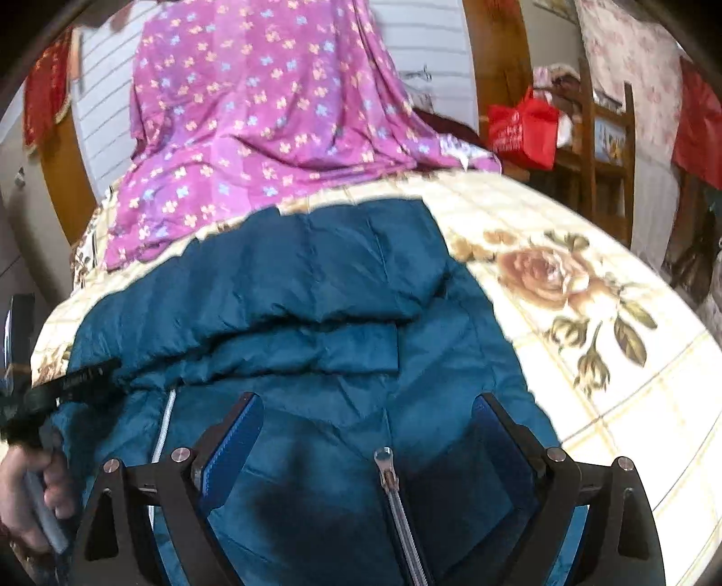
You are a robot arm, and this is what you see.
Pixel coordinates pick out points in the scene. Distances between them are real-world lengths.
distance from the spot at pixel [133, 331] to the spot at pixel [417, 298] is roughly 28cm
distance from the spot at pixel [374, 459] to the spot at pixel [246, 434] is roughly 8cm
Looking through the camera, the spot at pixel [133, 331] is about 21cm away.
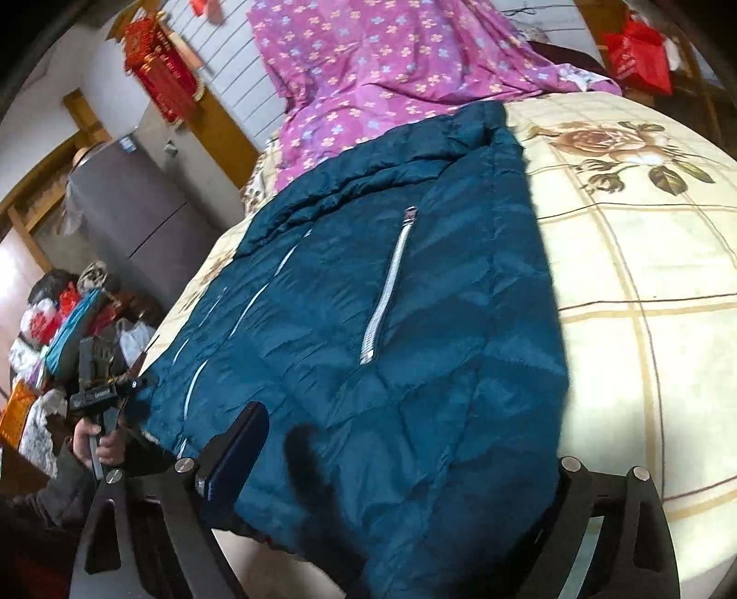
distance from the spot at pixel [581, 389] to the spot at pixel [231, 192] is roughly 204cm
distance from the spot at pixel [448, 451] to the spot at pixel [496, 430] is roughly 2cm
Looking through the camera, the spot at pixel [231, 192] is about 159cm away.
